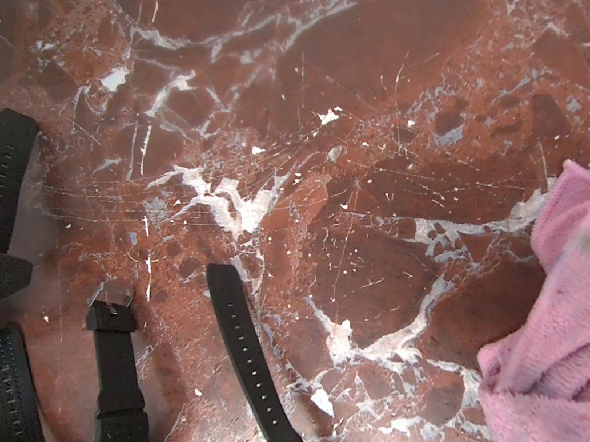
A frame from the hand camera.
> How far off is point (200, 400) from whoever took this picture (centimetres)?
25 centimetres
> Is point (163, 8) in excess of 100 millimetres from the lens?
Yes
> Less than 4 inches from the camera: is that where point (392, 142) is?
No
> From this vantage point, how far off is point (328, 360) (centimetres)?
22 centimetres
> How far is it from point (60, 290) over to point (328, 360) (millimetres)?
188 millimetres
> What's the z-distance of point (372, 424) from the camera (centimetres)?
21 centimetres
